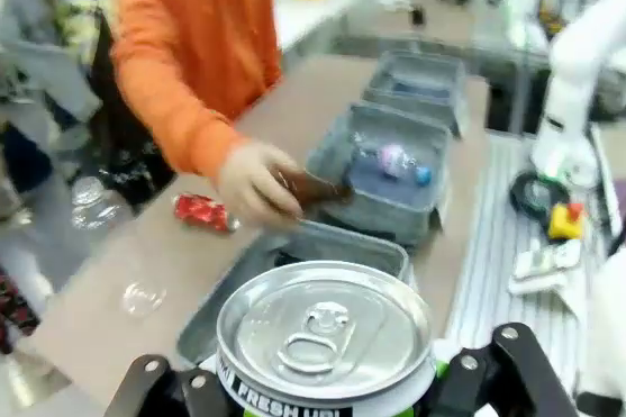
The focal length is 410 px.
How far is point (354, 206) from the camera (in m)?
0.62
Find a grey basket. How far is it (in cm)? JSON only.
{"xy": [311, 242], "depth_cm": 62.7}
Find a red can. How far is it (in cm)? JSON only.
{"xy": [194, 209], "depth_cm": 71.6}
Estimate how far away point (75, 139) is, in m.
1.85
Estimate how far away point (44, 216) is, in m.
2.25
